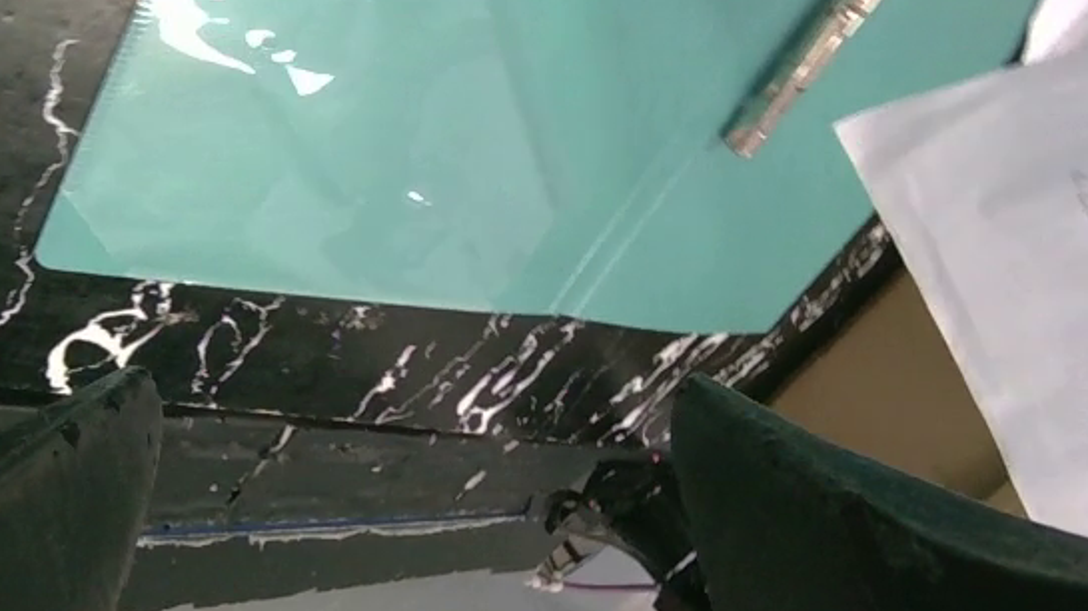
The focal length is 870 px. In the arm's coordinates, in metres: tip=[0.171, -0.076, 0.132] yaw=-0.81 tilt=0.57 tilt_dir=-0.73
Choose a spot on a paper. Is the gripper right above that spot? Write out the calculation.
Paper: pixel (1079, 178)
Going straight down, the gripper lands at: (170, 69)
Gap right in the picture ≈ 0.179 m
Gap up in the picture ≈ -0.018 m
Picture right, in the arm's axes = (cos(yaw), sin(yaw)) = (cos(-0.81), sin(-0.81)) = (0.689, -0.724)
Picture up, in the arm's axes = (-sin(yaw), cos(yaw)) = (0.724, 0.689)
Move = gap right × picture right + gap up × picture up = 0.179 × (0.689, -0.724) + (-0.018) × (0.724, 0.689) = (0.110, -0.142) m
Goal = tip + move = (0.171, -0.076) + (0.110, -0.142) = (0.281, -0.218) m
Distance to move = √(0.110² + (-0.142)²) = 0.180 m
Lined up (within 0.02 m)? 0.180 ≥ 0.02, so no
